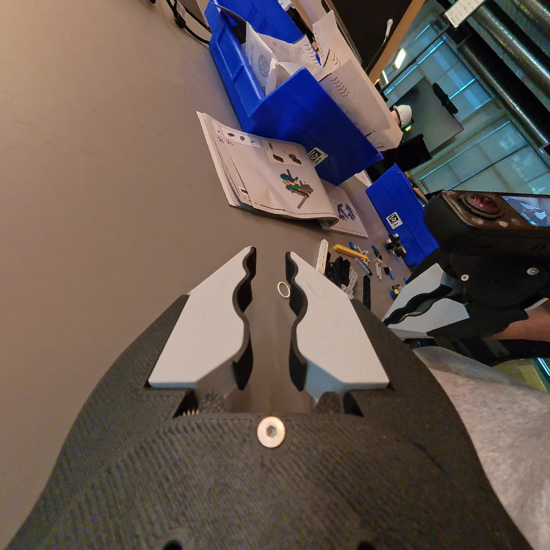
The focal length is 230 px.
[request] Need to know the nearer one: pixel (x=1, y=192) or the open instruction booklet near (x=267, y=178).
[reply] Pixel (x=1, y=192)
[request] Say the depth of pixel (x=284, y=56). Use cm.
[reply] 31.5cm
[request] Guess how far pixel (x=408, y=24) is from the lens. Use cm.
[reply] 46.6cm
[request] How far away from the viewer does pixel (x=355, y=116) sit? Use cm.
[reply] 33.1cm
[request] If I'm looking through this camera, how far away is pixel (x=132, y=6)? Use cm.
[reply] 25.7cm
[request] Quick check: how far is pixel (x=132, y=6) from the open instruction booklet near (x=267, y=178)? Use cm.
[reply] 23.6cm
